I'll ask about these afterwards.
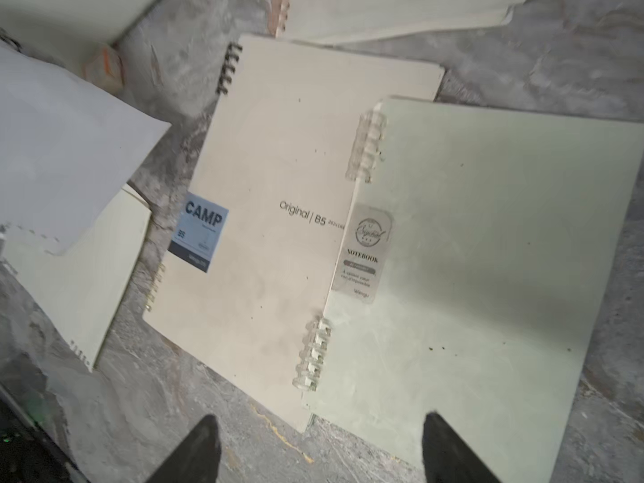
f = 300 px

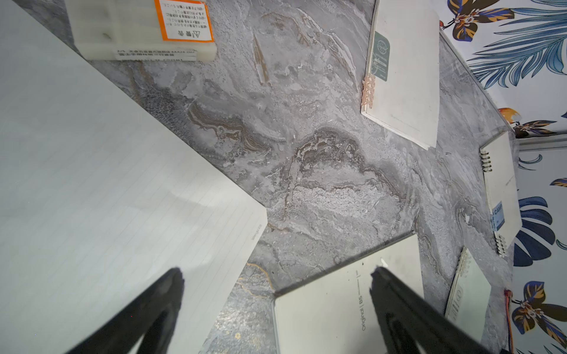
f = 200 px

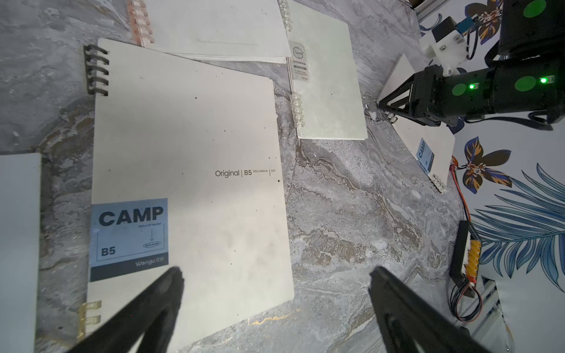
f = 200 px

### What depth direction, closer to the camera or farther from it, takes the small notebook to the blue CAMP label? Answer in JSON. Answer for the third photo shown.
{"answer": "closer"}

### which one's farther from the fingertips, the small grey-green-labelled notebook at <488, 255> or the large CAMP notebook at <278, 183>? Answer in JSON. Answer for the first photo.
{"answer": "large CAMP notebook"}

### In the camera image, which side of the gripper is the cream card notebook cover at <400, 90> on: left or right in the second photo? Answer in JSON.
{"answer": "right"}

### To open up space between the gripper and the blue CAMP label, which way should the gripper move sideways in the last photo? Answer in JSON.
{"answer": "right"}

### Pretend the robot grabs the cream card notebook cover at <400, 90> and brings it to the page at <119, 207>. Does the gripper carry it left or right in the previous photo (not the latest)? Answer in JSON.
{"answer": "left"}

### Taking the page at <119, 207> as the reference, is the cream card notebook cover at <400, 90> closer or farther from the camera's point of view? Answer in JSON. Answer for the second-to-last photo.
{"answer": "farther"}

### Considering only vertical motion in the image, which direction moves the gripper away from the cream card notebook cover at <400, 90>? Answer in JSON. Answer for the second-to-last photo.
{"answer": "down"}

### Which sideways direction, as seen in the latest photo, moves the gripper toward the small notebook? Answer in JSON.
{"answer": "right"}

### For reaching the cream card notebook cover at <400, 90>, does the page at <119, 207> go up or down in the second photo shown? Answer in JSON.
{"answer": "up"}

